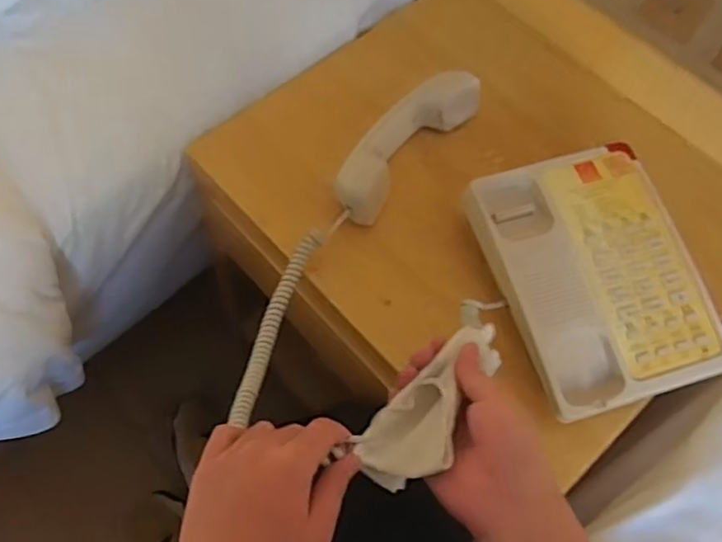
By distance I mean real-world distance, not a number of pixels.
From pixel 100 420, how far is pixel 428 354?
834 millimetres

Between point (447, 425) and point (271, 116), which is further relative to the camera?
point (271, 116)

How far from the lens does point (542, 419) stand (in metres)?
0.595

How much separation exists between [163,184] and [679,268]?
51.9 cm

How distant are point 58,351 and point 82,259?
0.103 m

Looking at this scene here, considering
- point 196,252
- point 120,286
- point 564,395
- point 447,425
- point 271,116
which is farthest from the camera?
point 196,252

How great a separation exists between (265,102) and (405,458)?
16.72 inches

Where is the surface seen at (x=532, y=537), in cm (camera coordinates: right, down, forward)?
(9.7, 15.2, 38.4)

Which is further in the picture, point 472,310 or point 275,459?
point 472,310

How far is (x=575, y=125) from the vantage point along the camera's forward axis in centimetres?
74.3

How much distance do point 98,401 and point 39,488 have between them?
6.55 inches

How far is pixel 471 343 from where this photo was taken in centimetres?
48.7

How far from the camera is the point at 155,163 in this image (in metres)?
0.678

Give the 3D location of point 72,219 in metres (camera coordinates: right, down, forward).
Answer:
(-0.301, -0.054, 0.652)

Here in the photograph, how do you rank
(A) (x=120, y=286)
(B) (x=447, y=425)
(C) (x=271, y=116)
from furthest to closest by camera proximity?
(A) (x=120, y=286), (C) (x=271, y=116), (B) (x=447, y=425)

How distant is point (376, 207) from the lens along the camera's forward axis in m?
0.637

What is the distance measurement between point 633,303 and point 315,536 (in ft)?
1.169

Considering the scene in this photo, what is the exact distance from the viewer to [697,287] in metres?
0.603

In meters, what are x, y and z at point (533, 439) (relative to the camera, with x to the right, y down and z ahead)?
(0.108, 0.107, 0.425)

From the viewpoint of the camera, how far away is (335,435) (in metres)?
0.425

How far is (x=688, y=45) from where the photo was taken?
671mm

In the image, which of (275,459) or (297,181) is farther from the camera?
(297,181)

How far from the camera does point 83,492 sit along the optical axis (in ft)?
3.574
